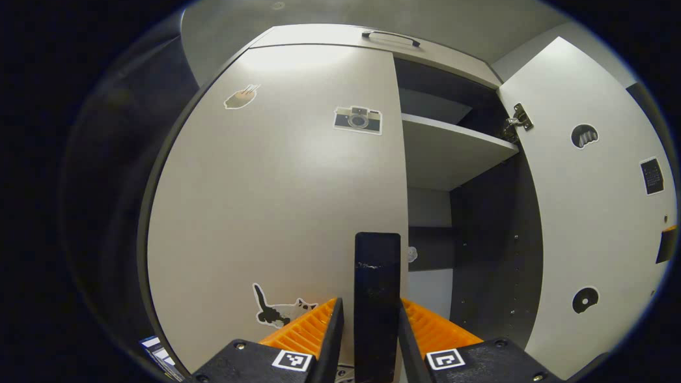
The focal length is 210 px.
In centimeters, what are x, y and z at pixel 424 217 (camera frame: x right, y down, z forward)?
(21.2, 7.2, 49.0)

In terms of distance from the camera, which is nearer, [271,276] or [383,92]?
[271,276]

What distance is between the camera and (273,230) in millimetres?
155

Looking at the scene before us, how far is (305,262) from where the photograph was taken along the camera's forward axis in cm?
14.8

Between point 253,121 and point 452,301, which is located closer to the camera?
point 253,121

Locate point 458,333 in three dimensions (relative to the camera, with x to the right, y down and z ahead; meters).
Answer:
(0.056, 0.079, 0.067)

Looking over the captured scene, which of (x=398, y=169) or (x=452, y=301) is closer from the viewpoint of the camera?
(x=398, y=169)

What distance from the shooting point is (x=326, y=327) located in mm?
94

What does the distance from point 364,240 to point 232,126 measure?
18.1 centimetres

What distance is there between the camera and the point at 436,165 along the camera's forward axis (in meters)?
0.37

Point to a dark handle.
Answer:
[391,36]

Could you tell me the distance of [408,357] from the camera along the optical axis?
0.06 m

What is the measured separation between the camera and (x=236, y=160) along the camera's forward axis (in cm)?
17.3

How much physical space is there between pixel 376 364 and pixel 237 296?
0.392 feet

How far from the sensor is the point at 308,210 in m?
0.16

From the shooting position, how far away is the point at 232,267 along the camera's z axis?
141 millimetres

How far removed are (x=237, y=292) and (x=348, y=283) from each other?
0.300ft

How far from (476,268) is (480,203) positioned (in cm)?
16.4

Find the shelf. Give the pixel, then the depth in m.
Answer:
[453, 145], 0.291 m
